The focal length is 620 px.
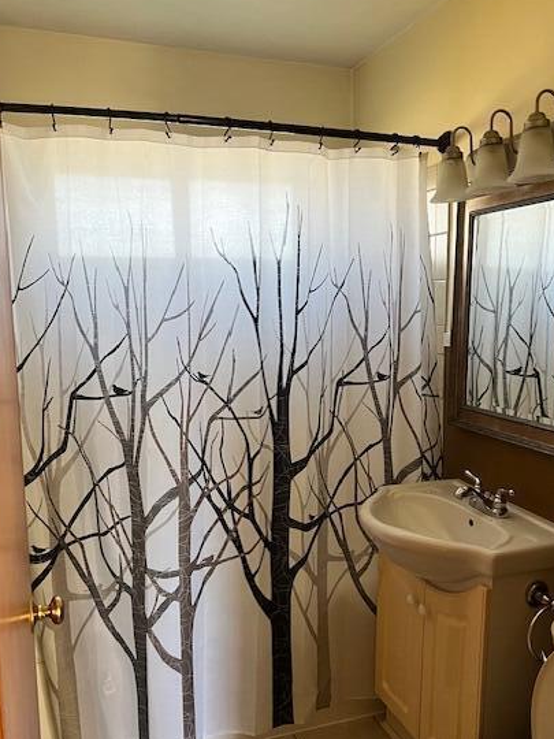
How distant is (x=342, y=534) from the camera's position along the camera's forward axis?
2.23m

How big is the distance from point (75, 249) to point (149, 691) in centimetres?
144

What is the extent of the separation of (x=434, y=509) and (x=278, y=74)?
1.85 m

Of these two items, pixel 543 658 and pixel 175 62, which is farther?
pixel 175 62

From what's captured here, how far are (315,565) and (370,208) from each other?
1.26 meters

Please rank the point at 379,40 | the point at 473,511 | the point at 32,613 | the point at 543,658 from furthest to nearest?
the point at 379,40
the point at 473,511
the point at 543,658
the point at 32,613

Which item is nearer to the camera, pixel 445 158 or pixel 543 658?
pixel 543 658

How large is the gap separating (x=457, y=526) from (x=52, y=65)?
7.16 ft

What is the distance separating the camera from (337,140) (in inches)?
105

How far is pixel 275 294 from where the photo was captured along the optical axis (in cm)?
203

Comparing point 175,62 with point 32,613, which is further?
point 175,62

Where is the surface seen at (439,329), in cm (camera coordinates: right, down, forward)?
(60, -15, 229)

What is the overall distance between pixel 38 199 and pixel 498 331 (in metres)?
1.45

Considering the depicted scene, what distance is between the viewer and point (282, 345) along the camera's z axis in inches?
81.0

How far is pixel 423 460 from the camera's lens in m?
2.28

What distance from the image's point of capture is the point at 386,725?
2.31 metres

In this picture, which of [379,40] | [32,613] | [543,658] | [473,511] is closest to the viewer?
[32,613]

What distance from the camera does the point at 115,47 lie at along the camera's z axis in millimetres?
2420

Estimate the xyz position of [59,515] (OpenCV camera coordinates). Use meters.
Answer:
(-0.67, 0.45, 1.92)

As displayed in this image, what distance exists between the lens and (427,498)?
208 cm

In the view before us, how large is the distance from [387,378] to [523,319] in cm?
50

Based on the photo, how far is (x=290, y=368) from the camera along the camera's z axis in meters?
2.08

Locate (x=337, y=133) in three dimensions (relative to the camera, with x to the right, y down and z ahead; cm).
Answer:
(19, -76, 204)
